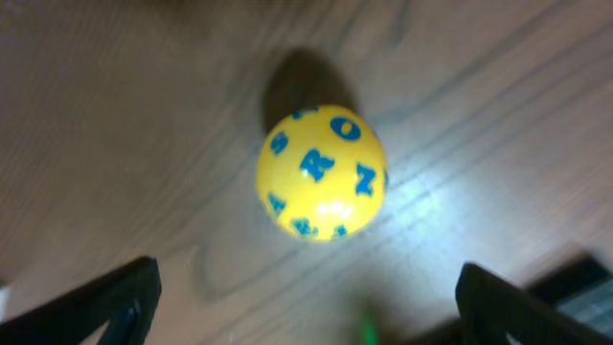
the ball @ [322, 162] lateral offset from jaws = right by 0.7 cm
Gripper-view vertical move to the ball @ [322, 162] = up
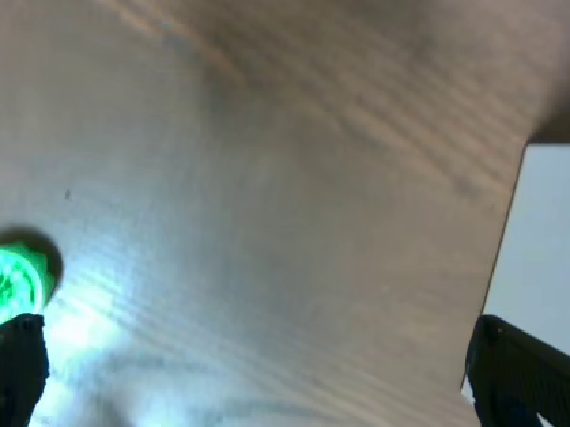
the green toy @ [0, 282] lateral offset from jaws = left by 14.5 cm
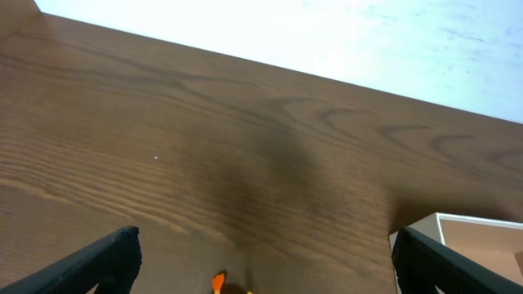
the box @ [485, 239] lateral offset from jaws = right by 28.2 cm
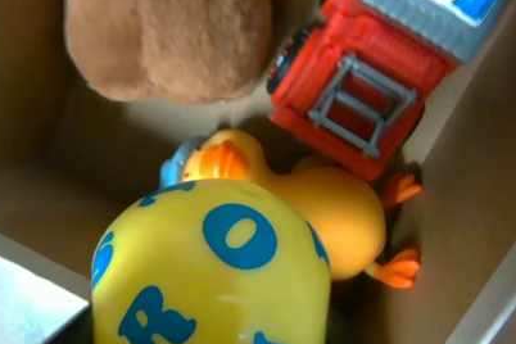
the box @ [25, 158] lateral offset from jaws = left by 9.1 cm
